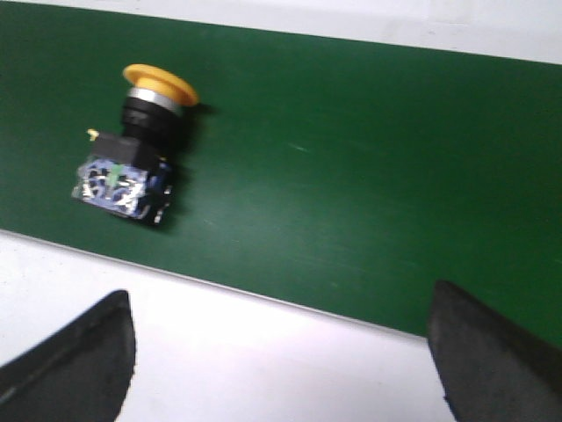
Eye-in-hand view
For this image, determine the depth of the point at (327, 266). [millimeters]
213
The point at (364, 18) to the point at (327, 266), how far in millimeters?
212
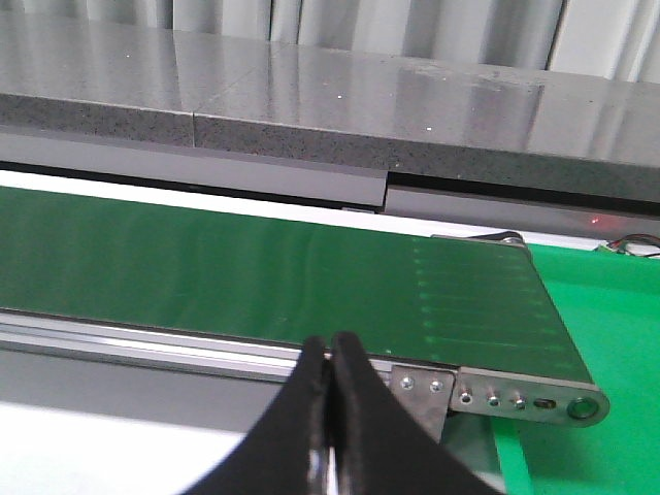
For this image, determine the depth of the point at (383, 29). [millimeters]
1052
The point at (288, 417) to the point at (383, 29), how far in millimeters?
1080
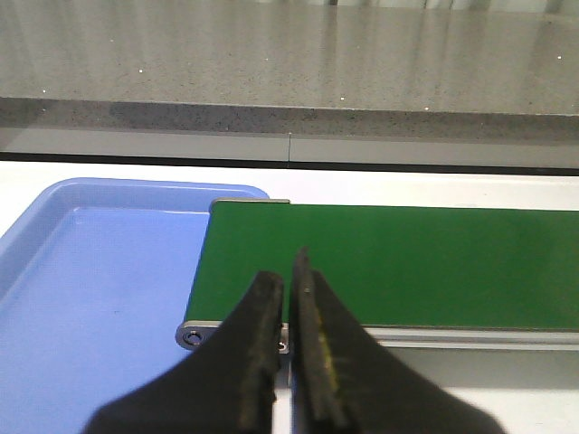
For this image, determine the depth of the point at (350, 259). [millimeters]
379
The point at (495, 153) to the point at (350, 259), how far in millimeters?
341
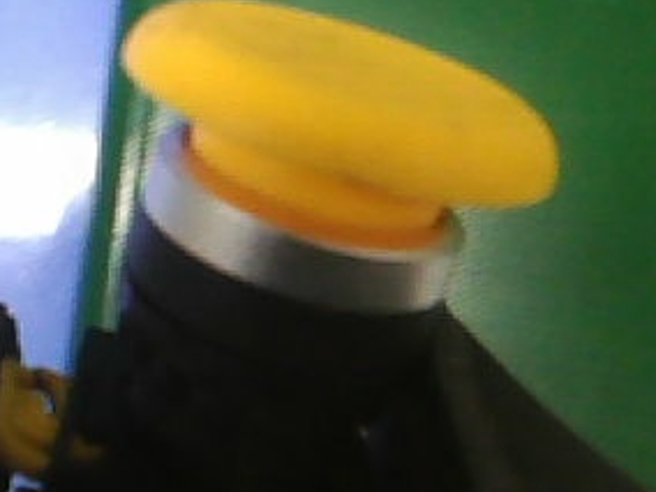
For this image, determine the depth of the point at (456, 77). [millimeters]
111
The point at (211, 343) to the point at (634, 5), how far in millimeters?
119
